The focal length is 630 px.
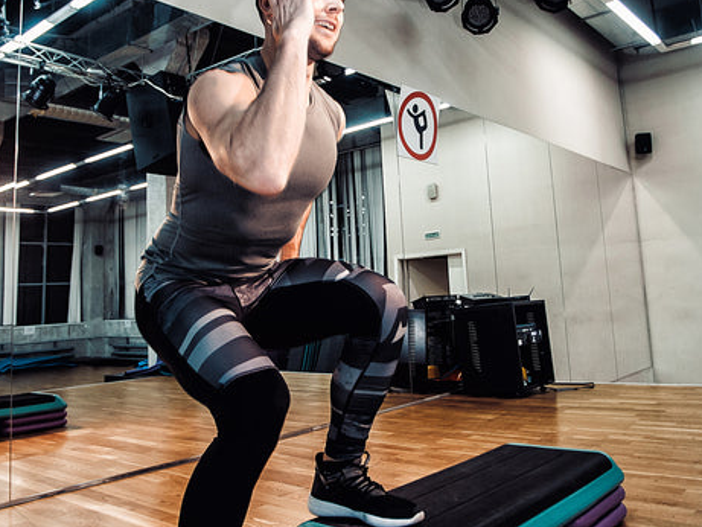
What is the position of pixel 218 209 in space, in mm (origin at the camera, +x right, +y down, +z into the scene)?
(-261, -109, 1249)

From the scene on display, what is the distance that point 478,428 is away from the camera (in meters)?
4.00

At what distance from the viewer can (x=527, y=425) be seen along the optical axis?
4066 millimetres

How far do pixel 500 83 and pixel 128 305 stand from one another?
3.95 metres

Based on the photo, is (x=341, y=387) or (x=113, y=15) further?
(x=113, y=15)

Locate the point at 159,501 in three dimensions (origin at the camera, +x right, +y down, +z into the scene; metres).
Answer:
(-0.77, 0.95, 2.57)

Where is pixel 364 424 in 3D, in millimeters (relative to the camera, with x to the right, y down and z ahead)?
(35, 388, 1548)

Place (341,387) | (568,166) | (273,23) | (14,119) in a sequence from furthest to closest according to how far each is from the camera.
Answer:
(568,166), (14,119), (341,387), (273,23)

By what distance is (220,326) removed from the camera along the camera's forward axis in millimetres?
1198

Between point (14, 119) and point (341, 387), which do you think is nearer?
point (341, 387)

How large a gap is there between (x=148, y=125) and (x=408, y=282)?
10.9ft

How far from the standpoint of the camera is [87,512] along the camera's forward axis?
8.09 ft

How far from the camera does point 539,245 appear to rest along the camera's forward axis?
6.13m

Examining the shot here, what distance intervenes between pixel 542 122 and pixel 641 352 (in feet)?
9.62

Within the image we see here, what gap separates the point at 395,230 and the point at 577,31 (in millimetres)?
3474

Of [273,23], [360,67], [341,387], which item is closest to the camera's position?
[273,23]

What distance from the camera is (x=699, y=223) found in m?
6.99

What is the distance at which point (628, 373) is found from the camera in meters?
6.79

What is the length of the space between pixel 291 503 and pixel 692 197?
250 inches

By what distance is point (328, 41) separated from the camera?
1.36 meters

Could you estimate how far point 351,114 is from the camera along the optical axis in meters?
4.59

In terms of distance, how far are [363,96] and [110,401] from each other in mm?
2582

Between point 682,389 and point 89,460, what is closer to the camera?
point 89,460
